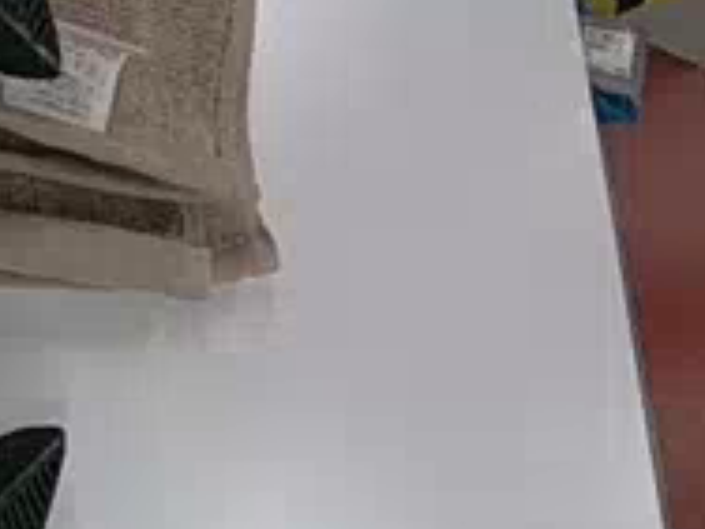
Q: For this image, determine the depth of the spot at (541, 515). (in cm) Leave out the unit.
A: 33.9
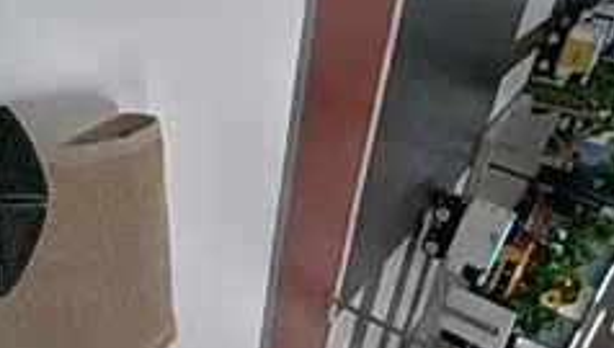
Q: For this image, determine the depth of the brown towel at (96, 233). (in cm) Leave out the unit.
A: 29.4
